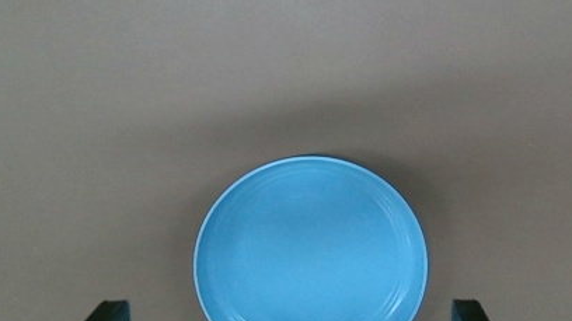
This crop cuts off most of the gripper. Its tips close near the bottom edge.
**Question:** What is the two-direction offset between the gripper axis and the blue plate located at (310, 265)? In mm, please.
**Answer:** left by 5, down by 104

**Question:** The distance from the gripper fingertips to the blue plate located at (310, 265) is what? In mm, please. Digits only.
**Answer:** 323

